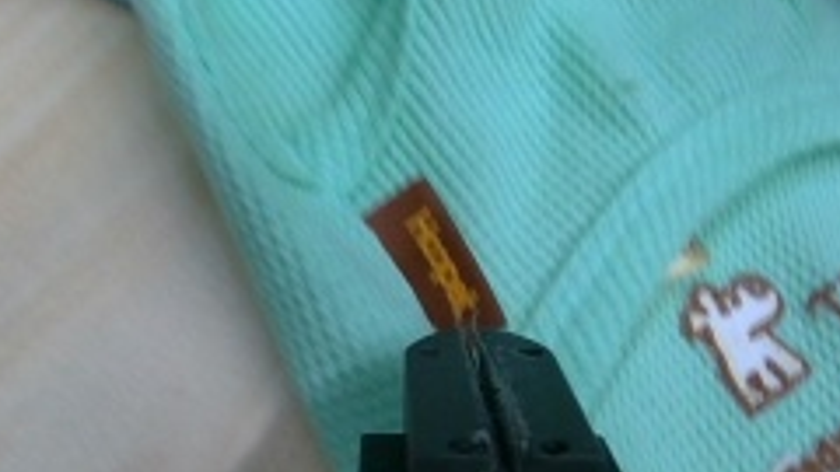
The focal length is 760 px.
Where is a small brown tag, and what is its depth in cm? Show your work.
Pixel: (414, 225)
Edge pixels: (411, 284), (468, 249)
Size in the image = sqrt((468 - 411)^2 + (284 - 249)^2) = 67 px
True size ≈ 1.0 cm
Distance = focal length * true size / size in the image = 760 * 1.0 / 67 = 11.3 cm
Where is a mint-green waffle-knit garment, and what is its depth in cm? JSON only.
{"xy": [645, 92], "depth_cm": 13.8}
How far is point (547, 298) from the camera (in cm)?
11.5
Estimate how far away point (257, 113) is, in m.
0.120
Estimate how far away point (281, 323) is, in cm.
10.9
